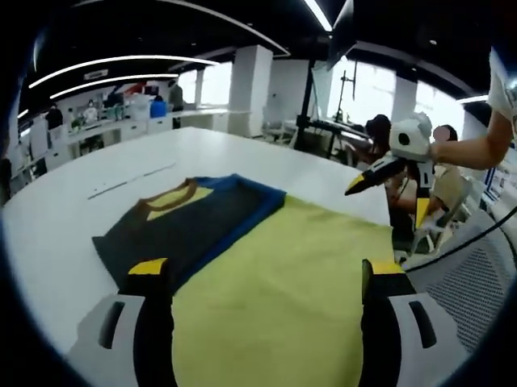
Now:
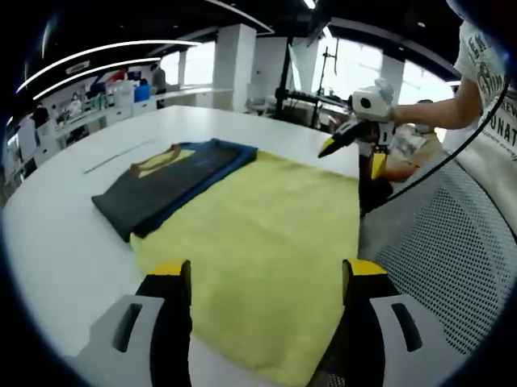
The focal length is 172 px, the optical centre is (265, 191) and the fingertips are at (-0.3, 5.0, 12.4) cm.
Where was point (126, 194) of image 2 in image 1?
[131, 242]
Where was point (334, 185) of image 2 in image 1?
[369, 238]
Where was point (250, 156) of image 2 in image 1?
[277, 202]
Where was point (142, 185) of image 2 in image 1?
[151, 230]
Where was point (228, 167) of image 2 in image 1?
[253, 217]
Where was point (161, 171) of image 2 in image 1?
[174, 214]
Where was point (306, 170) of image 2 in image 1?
[339, 220]
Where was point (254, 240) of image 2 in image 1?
[287, 318]
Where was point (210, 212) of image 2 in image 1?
[235, 280]
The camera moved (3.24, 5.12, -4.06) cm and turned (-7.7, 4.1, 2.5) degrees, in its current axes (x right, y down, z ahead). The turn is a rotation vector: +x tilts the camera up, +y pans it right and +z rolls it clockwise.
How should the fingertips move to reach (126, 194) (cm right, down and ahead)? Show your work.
In image 1: (131, 242)
Lens distortion: too large to triangulate
Depth by eye ~ 21.6 cm
Right of the camera ~ -23.1 cm
Down from the camera ~ 0.6 cm
Offset = (right, down, depth) - fingertips = (-23.1, 0.6, 21.6) - (-0.3, 5.0, 12.4) = (-22.8, -4.4, 9.2) cm
Would closing now pinch that exact spot? no
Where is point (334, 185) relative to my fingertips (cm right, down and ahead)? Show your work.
In image 1: (369, 238)
Lens distortion: too large to triangulate
Depth by eye ~ 31.9 cm
Right of the camera ~ 13.6 cm
Down from the camera ~ -1.2 cm
Offset = (right, down, depth) - fingertips = (13.6, -1.2, 31.9) - (-0.3, 5.0, 12.4) = (13.9, -6.2, 19.5) cm
Would closing now pinch that exact spot? no
